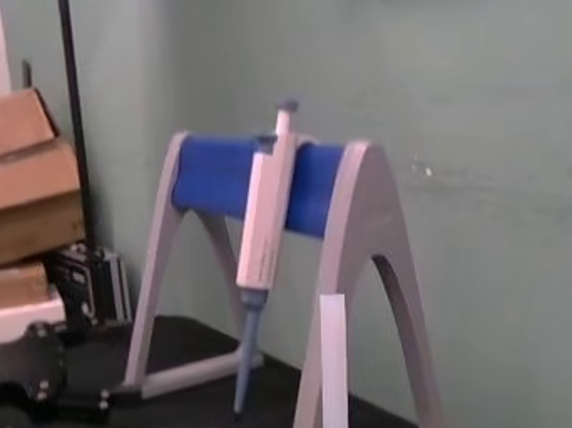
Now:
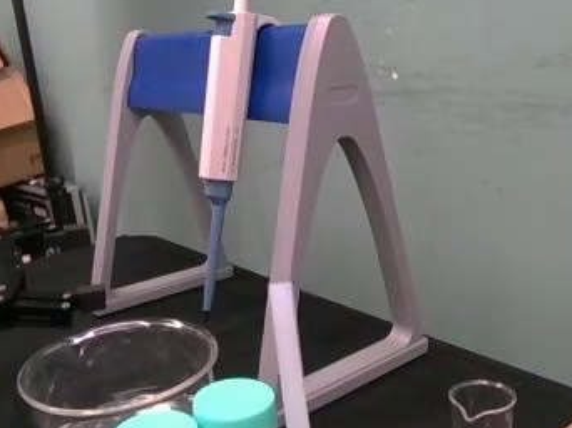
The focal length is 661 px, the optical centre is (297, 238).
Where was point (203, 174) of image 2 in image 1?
[240, 281]
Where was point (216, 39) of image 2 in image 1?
[258, 156]
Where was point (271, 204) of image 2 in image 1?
[304, 287]
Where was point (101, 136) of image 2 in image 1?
[141, 208]
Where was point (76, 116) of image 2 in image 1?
[119, 187]
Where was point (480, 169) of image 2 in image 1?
[510, 268]
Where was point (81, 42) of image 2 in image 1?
[128, 119]
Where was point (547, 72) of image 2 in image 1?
out of view
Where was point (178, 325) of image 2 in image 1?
out of view
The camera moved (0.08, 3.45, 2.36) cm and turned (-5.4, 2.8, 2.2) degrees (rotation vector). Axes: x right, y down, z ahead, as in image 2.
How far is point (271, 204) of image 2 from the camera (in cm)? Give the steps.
In image 1: (304, 287)
Lens distortion: small
Without the rotation = (304, 287) rotated by (5.4, -2.8, -2.2) degrees = (272, 225)
Shift in y = 225 - 204 = 21 px
Pixels from centre = 225 - 238 = -13 px
Depth = (focal length × move down - pixels from centre × move ahead) / shift = (661 × 3.45 - (-13) × 2.36) / 21 = (2280.45 - (-30.68)) / 21 = 2311.13 / 21 = 110.1 cm
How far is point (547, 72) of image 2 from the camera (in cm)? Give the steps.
In image 1: out of view, so can't triangulate
Estimated depth ≈ 70.4 cm
